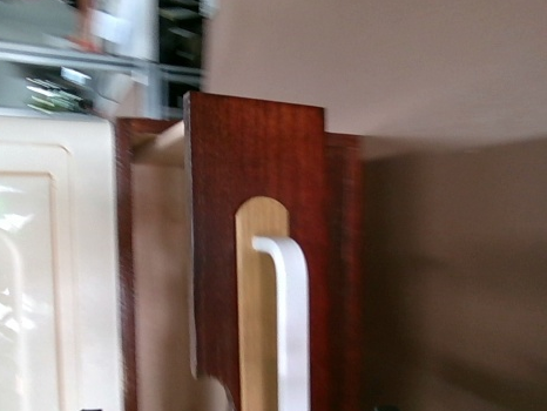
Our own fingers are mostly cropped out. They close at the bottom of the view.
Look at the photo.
Quick one: is the handle located at (292, 382) leftward of the tool tip?
No
Moving forward 10 centimeters along where it's aimed, does the hand stay short of the handle located at (292, 382)?
No
